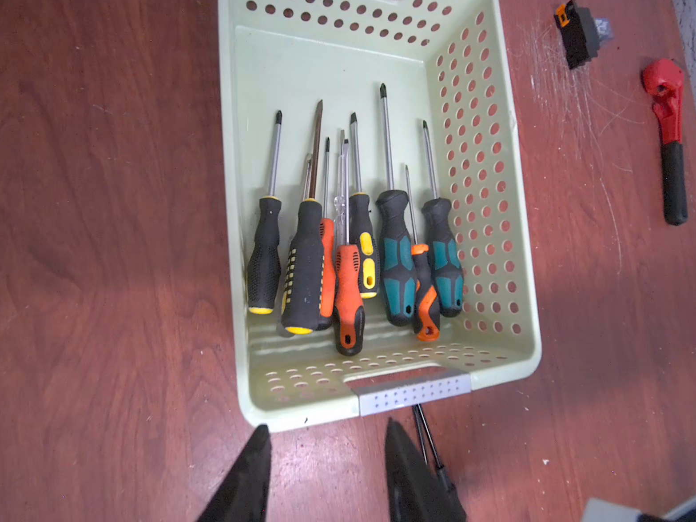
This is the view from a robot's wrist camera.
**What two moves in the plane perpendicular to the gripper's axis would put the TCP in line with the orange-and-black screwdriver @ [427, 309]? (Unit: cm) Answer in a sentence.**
It's 8.2 cm to the right and 6.5 cm down in the gripper's frame.

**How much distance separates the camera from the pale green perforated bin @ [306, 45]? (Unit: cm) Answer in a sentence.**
Relative to the camera, the pale green perforated bin @ [306, 45] sits at a depth of 27.6 cm.

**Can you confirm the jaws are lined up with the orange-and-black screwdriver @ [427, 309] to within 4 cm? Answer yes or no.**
No

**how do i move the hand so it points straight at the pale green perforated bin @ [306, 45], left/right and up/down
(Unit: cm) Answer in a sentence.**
Lining up the fingers on the pale green perforated bin @ [306, 45] means moving them 2.4 cm to the left and 12.9 cm up.

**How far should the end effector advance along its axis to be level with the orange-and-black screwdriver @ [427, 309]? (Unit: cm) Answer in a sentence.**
Counting only the direction the gripper points, the orange-and-black screwdriver @ [427, 309] is ahead of the jaw tips by 14.9 cm.

